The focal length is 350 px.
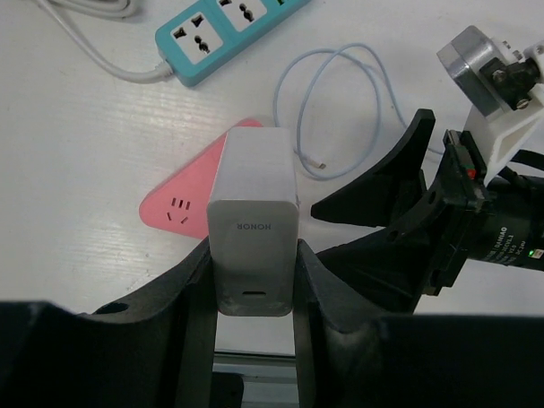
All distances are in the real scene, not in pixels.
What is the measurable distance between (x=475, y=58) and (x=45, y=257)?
1.223 ft

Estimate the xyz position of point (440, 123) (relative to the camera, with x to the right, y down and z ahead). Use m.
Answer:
(0.187, -0.090, 0.387)

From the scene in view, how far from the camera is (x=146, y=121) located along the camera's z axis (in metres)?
0.332

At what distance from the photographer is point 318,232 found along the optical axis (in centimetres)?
37.4

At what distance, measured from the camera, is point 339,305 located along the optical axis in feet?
0.261

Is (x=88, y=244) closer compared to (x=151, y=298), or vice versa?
(x=151, y=298)

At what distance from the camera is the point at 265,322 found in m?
0.374

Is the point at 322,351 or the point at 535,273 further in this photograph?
the point at 535,273

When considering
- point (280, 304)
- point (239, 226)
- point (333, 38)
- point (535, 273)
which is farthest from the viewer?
point (535, 273)

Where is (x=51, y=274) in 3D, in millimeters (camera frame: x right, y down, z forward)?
(-210, 67, 331)

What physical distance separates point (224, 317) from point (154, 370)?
313 mm

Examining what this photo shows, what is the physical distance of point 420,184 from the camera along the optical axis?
26.5 centimetres

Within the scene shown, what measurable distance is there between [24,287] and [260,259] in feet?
1.041

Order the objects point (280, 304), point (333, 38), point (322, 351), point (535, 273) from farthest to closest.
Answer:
point (535, 273) > point (333, 38) > point (280, 304) > point (322, 351)

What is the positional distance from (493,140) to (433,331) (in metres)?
0.187

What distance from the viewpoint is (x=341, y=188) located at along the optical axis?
11.36 inches

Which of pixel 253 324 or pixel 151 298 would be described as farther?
pixel 253 324

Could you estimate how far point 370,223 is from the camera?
0.300 m

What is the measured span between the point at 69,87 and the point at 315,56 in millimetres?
237

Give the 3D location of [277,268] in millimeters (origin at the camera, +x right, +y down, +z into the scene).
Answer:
(2, 22, 120)

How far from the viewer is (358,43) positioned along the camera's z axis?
0.360m

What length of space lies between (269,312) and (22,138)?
30.6 cm

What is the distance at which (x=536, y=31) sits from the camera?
396mm
